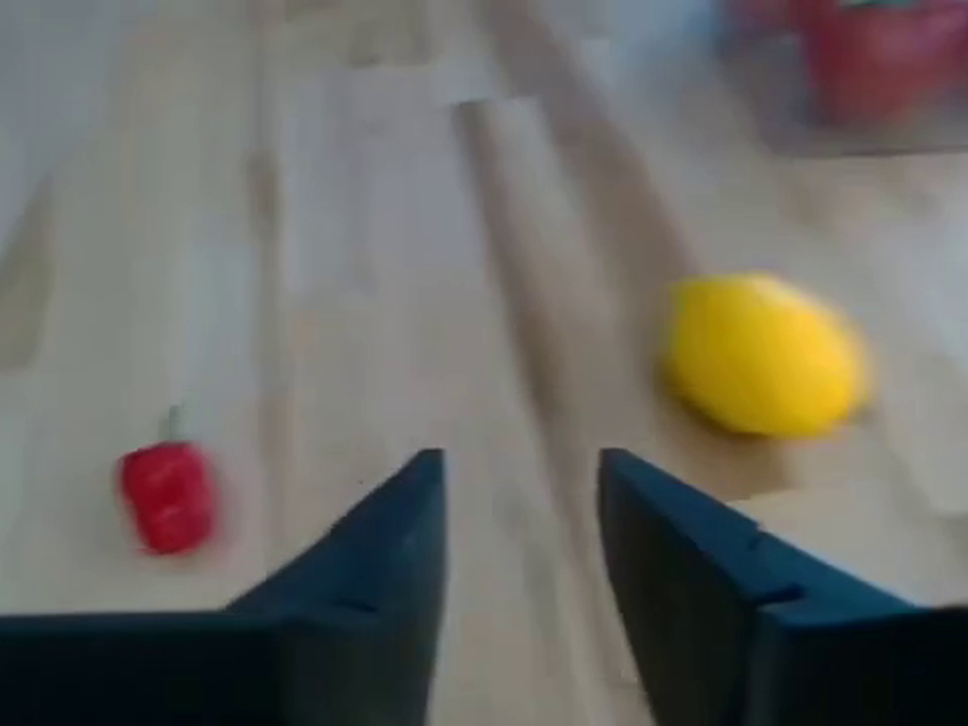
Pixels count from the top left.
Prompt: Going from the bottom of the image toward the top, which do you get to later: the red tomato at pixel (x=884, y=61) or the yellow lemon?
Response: the red tomato

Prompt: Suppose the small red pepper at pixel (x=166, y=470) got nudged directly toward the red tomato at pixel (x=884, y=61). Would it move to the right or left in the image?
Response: right

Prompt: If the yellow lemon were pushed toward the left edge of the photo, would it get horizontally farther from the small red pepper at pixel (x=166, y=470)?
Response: no

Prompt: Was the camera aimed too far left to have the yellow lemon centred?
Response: yes

